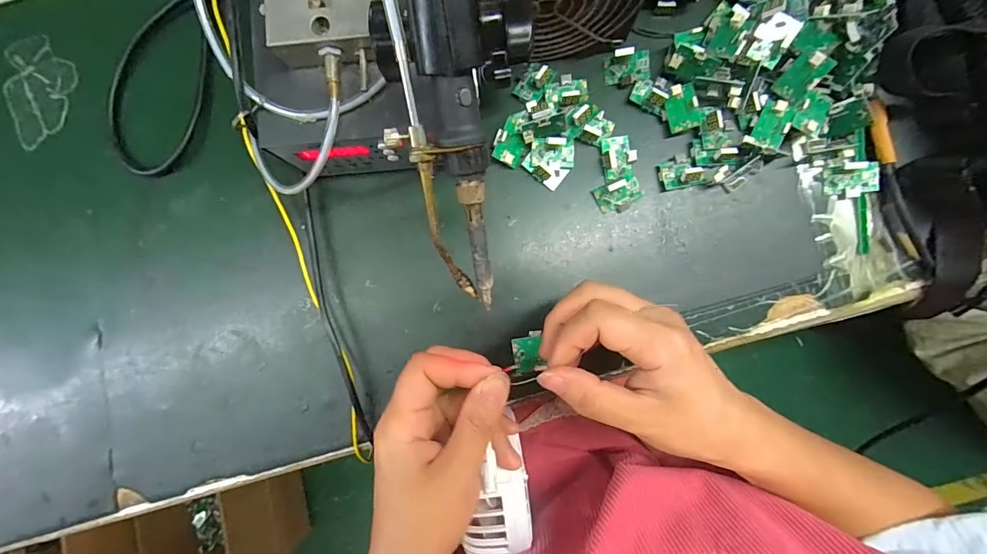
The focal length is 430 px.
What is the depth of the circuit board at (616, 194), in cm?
31.0
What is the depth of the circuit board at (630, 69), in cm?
30.4
